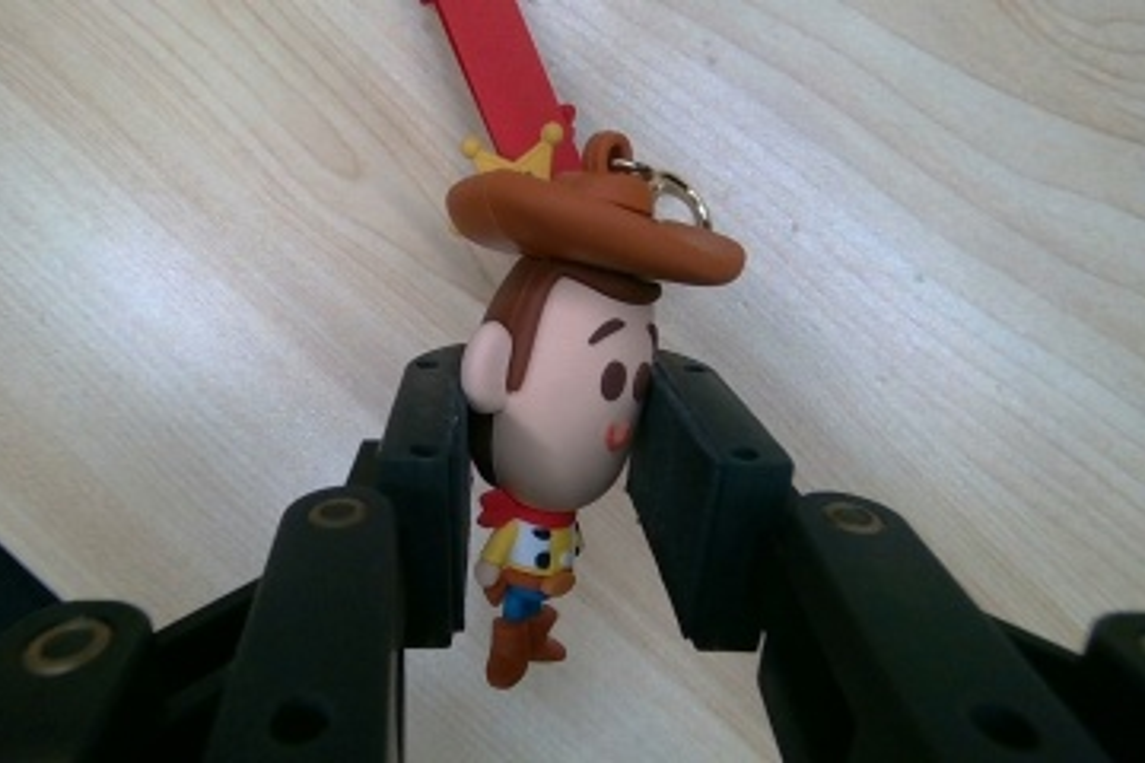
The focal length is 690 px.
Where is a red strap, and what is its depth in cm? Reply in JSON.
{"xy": [497, 55], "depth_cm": 15.6}
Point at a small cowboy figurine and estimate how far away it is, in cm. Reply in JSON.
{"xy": [558, 357], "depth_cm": 9.1}
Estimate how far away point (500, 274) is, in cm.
17.4
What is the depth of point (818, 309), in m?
0.171
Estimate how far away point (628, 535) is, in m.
0.174
